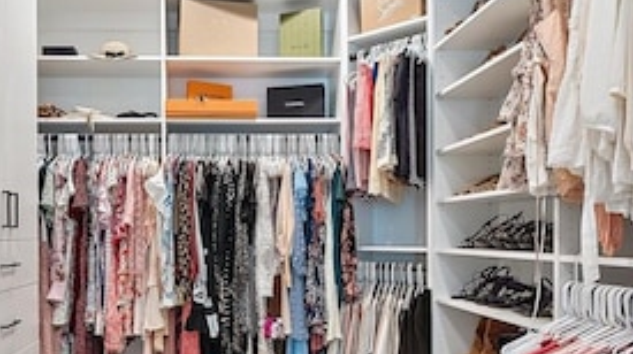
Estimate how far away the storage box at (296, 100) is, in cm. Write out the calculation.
Edge pixels: (265, 101), (325, 100)
Real size ≈ 30.3 cm
Size in pixels = √((325 − 265)² + (101 − 100)²) = 60 px
Focal length ≈ 640 px
Distance = focal length × real size / size in pixels = 640 × 30.3 / 60 = 323.2 cm
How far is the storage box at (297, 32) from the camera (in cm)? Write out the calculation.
Edge pixels: (305, 8), (305, 57)
Real size ≈ 24.4 cm
Size in pixels = 57 − 8 = 49 px
Distance = focal length × real size / size in pixels = 640 × 24.4 / 49 = 318.7 cm
